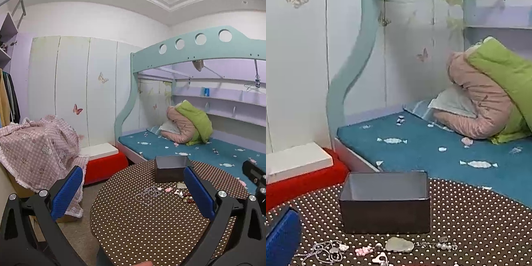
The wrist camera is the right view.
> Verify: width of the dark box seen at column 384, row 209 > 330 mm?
No.
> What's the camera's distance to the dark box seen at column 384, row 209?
43.5 cm from the camera.
